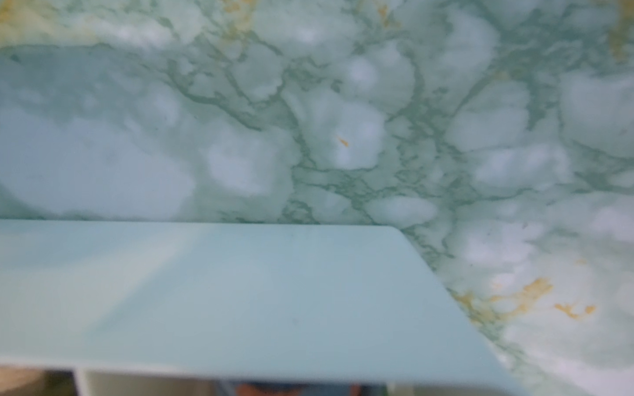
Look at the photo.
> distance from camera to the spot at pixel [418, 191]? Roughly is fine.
Measured from the camera, the spot at pixel [418, 191] is 0.11 m away.
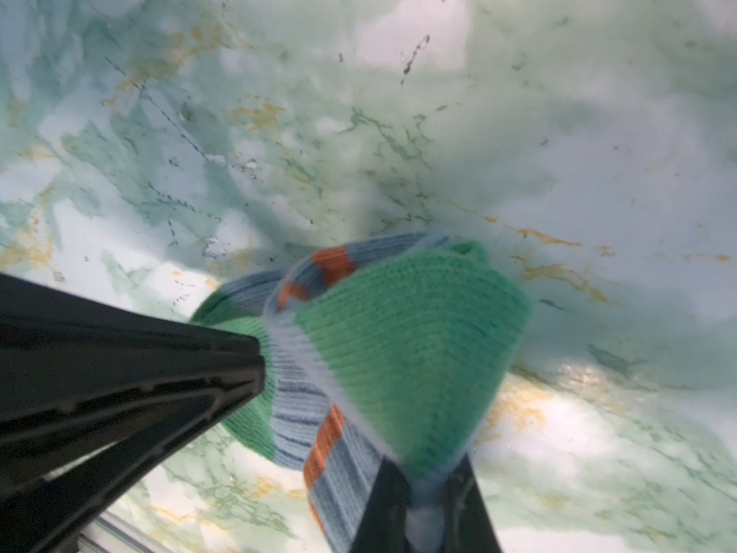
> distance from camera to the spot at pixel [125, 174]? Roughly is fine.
Measured from the camera, the spot at pixel [125, 174] is 0.18 m away.
